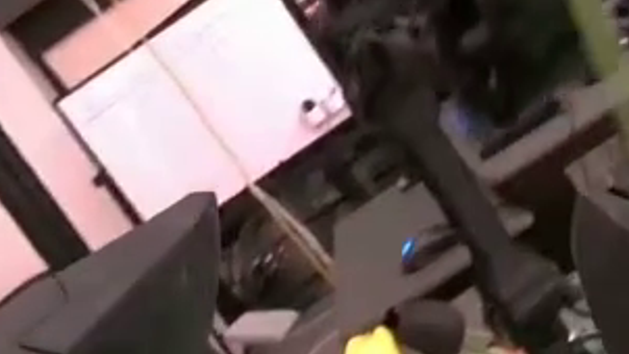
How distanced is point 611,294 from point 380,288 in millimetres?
1094

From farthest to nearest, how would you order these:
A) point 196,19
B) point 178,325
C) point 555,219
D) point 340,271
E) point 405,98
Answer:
1. point 196,19
2. point 340,271
3. point 555,219
4. point 405,98
5. point 178,325

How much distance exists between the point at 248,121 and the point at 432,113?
2765 millimetres

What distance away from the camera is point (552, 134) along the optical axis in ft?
3.449

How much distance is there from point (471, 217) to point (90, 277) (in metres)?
0.613

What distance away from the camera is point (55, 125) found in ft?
11.452

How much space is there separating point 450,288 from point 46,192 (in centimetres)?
61.2

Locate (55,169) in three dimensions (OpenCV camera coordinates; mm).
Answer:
(-1253, -45, 3365)

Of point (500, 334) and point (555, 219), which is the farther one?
point (555, 219)

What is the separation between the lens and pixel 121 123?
10.941 feet

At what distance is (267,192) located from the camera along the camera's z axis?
3.486 metres

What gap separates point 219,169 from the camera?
339.8 cm

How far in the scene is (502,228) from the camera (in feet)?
2.218

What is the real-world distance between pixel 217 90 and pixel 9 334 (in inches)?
130.38

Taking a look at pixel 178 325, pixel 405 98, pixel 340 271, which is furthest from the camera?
pixel 340 271

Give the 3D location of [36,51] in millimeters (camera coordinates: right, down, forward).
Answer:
(-1486, -682, 3647)

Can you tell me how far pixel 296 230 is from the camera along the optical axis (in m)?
3.382

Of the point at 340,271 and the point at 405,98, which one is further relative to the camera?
the point at 340,271

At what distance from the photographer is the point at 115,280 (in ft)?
0.250

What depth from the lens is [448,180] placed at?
0.648 meters

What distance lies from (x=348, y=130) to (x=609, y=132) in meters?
2.423

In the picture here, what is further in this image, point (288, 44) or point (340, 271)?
point (288, 44)

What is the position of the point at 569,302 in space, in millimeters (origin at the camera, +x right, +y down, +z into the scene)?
(283, 138, 753)
